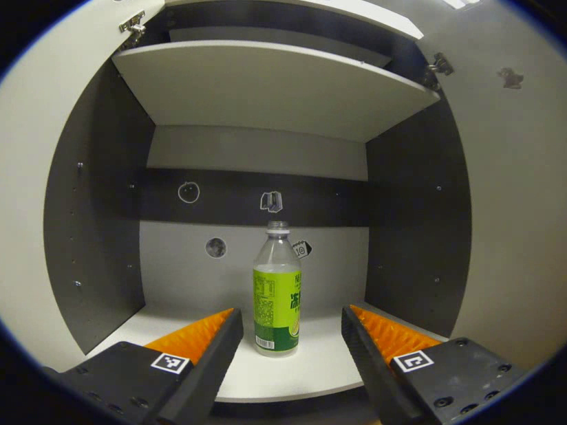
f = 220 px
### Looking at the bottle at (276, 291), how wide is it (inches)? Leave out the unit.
2.3

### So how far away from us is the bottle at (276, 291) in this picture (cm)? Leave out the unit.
23.7

